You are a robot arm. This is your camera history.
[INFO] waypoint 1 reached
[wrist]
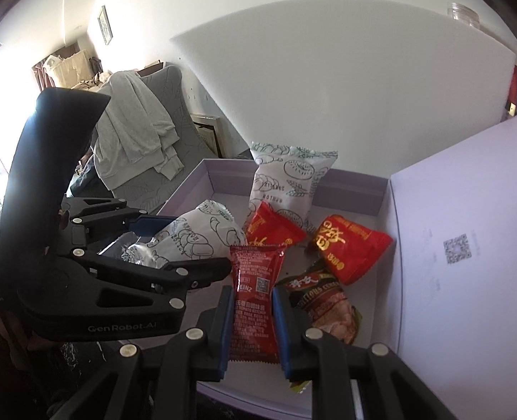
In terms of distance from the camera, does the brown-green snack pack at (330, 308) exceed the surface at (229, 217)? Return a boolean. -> false
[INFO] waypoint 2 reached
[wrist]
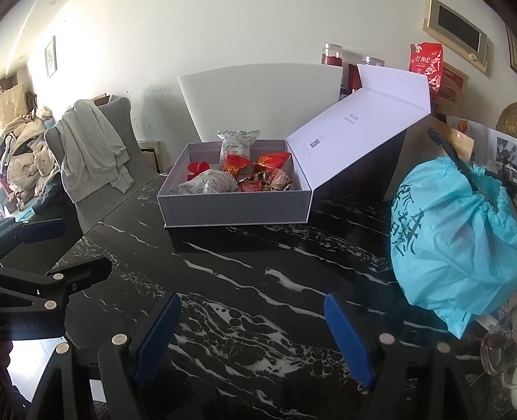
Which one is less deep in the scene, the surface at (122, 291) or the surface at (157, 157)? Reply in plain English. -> The surface at (122, 291).
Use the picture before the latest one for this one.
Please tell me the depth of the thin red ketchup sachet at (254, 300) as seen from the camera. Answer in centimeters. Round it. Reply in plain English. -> The depth is 11 cm.
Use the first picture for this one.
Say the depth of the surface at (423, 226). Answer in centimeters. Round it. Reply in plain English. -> Depth: 13 cm.
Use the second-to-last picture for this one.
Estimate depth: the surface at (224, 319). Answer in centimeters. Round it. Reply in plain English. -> Estimated at 8 cm.
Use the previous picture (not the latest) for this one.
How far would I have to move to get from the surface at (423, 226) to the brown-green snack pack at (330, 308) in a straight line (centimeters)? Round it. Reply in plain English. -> Approximately 10 cm.
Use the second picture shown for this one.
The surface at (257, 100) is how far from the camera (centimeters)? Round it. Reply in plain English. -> Somewhere near 46 cm.
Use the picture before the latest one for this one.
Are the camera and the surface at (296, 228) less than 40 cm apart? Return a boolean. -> true
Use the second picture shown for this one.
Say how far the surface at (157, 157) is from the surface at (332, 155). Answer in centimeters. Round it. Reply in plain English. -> roughly 98 cm
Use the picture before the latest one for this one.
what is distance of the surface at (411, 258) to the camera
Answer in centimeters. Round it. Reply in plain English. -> The depth is 13 cm.
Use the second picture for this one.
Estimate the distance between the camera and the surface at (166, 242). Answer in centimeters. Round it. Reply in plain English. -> Its depth is about 30 cm.
